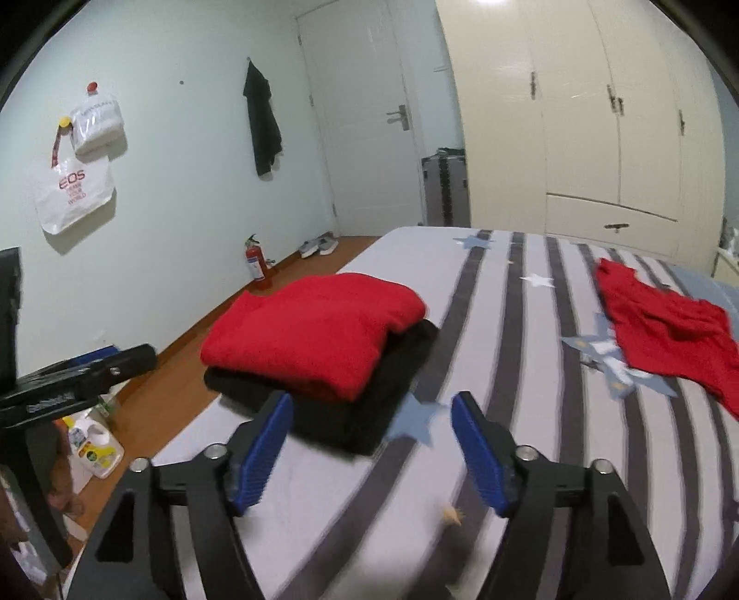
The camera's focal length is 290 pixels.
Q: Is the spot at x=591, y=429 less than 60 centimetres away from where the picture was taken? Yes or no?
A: yes
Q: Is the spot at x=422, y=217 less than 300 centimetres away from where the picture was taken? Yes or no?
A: yes
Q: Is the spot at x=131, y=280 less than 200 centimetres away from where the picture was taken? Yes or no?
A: yes
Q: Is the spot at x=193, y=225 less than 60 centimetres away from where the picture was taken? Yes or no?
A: no
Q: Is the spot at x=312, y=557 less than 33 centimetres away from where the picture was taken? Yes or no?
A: yes
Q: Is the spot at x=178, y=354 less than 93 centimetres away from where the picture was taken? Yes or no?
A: no
